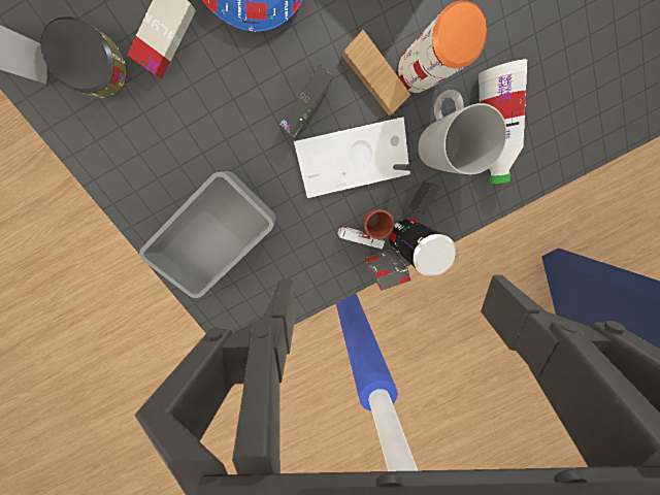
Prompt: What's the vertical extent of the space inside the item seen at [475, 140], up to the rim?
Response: Approx. 0.099 metres.

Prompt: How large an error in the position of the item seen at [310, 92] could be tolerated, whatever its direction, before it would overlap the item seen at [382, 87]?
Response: Approx. 0.038 metres.

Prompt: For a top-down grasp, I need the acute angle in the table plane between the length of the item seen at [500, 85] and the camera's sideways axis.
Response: Approx. 79°.

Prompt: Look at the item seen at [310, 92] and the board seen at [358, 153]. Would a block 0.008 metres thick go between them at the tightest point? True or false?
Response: False.

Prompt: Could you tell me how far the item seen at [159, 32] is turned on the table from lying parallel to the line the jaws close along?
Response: Approx. 53°.

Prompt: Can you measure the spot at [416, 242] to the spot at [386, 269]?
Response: Approx. 0.071 metres.

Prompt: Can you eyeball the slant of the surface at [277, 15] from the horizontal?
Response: Approx. 28°.

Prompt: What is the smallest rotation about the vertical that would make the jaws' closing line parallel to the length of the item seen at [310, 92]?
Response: Approx. 52°.

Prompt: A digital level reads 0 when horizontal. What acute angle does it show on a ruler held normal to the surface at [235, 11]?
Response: Approx. 65°.

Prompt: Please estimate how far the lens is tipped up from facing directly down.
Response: Approx. 19°.

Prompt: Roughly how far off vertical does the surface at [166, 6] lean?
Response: Approx. 90°.

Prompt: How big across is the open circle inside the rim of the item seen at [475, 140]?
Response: Approx. 0.087 metres.

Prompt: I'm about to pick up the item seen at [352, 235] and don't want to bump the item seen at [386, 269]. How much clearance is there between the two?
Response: Approx. 0.018 metres.

